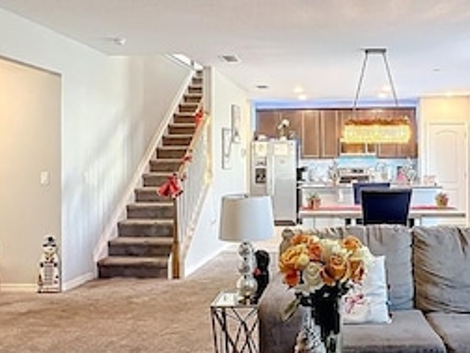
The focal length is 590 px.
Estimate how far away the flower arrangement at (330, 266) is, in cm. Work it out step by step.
Edges: (277, 259), (370, 259)
Real span ≈ 27.8 cm
Span in pixels = 370 - 277 = 93 px
Depth = focal length * real span / span in pixels = 590 * 27.8 / 93 = 176.4 cm
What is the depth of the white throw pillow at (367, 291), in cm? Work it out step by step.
Edges: (370, 254), (370, 323)
Real span ≈ 37.8 cm
Span in pixels = 323 - 254 = 69 px
Depth = focal length * real span / span in pixels = 590 * 37.8 / 69 = 323.2 cm
